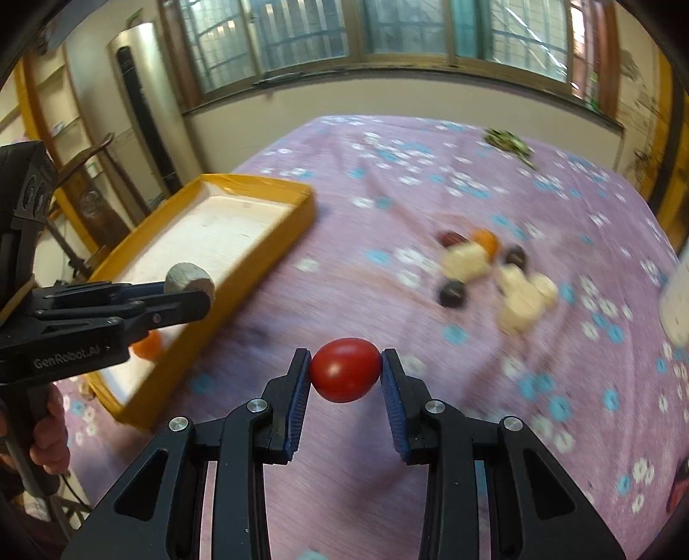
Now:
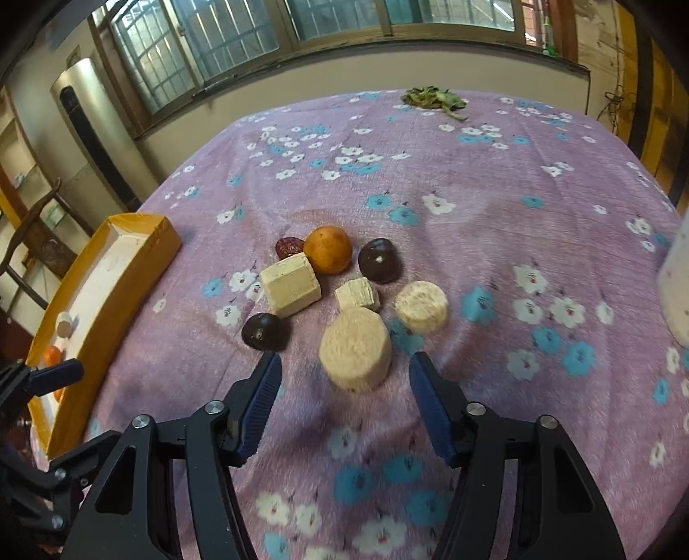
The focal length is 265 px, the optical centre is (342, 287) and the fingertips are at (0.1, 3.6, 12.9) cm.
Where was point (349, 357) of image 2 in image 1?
[527, 308]
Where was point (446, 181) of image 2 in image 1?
[533, 215]
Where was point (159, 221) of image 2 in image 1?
[307, 189]
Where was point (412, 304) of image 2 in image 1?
[540, 286]
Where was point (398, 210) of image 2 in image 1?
[514, 228]
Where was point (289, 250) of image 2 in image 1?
[455, 240]
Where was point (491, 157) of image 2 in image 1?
[558, 202]
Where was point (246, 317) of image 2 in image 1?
[429, 282]
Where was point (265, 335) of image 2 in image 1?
[462, 293]
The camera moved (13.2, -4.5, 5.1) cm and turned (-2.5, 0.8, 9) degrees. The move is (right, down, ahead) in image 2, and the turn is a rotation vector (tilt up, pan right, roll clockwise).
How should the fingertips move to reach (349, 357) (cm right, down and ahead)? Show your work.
Match in image 1: (527, 308)
Lens distortion: too large to triangulate
Depth by eye ≈ 11.4 cm
Right of the camera = (x − centre x) × depth / focal length = (349 − 342) × 11.4 / 265 = 0.3 cm
Down from the camera = (y − centre y) × depth / focal length = (357 − 287) × 11.4 / 265 = 3.0 cm
From the fingertips = (right, down, depth) − fingertips = (0.3, 3.0, 11.4) − (0.1, 3.6, 12.9) = (0.2, -0.6, -1.5) cm
Would the fingertips close on that exact spot? yes
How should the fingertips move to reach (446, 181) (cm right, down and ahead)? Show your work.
Match in image 1: (533, 215)
Lens distortion: too large to triangulate
Depth by eye ≈ 21.3 cm
Right of the camera ≈ 9.4 cm
Down from the camera ≈ -9.6 cm
From the fingertips = (right, down, depth) − fingertips = (9.4, -9.6, 21.3) − (0.1, 3.6, 12.9) = (9.3, -13.2, 8.4) cm
Would the fingertips close on that exact spot? no
